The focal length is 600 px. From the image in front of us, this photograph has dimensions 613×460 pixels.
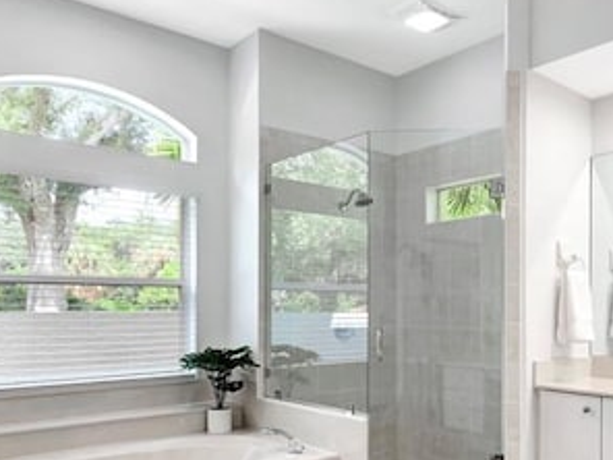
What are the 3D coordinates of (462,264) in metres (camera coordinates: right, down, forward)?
(0.94, 0.21, 3.48)

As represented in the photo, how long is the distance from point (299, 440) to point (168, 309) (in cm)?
124

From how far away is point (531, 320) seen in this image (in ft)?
9.76

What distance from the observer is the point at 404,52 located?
4439 millimetres

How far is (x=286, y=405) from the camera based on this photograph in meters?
3.74

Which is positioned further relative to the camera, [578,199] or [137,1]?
[137,1]

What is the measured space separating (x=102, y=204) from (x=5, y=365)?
42.5 inches

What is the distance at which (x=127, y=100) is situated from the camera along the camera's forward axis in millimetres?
4125

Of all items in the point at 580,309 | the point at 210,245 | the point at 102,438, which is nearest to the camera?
the point at 580,309

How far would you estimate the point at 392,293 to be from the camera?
3.67 m

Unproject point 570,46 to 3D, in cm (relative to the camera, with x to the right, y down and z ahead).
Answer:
(129, -88, 284)

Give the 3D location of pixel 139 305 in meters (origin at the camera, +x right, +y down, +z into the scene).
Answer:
(-1.04, 0.50, 3.99)

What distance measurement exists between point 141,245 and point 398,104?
2.27 metres

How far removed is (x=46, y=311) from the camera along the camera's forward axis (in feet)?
12.0

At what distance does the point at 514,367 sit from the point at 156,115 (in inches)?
111

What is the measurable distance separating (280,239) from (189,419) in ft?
4.28

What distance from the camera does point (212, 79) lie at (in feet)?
14.5

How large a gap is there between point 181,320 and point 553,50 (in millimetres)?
2818

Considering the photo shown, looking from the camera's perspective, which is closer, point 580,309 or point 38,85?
point 580,309

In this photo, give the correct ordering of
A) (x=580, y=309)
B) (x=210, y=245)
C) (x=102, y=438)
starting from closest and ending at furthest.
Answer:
(x=580, y=309) → (x=102, y=438) → (x=210, y=245)

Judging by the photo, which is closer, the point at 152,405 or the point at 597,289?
the point at 597,289

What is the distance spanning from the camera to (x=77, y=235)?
3817 millimetres

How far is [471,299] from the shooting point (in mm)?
3395
